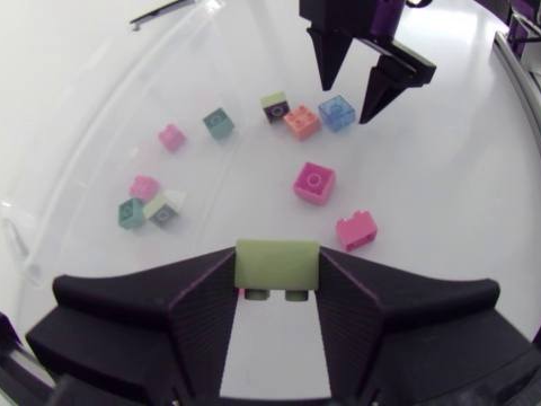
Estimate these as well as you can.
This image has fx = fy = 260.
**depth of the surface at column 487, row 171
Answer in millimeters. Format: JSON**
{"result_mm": 204}

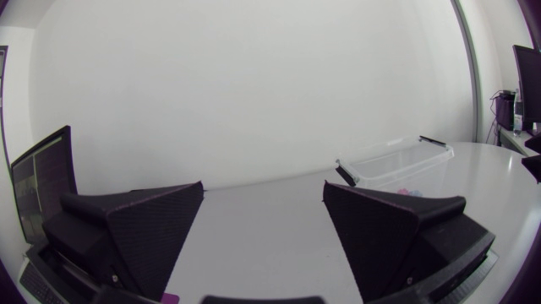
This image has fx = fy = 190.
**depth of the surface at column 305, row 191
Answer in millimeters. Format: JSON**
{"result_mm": 664}

